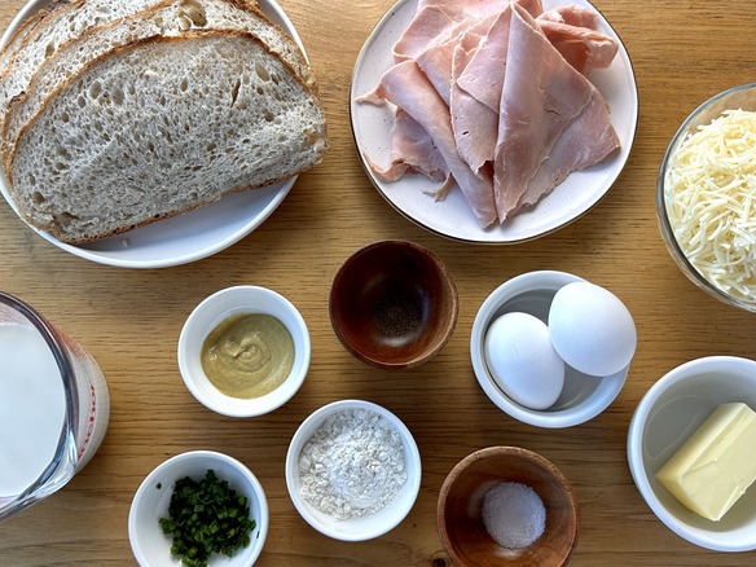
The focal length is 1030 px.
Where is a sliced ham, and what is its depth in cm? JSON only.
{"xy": [532, 108], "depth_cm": 61.6}
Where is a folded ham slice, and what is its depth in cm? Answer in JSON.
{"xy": [439, 130], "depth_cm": 62.6}
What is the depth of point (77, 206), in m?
0.618
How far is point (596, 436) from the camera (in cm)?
63.0
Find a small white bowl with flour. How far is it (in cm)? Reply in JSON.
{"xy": [352, 470], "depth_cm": 58.9}
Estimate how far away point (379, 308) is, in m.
0.628
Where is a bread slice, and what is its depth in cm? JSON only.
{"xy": [162, 133], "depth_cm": 60.7}
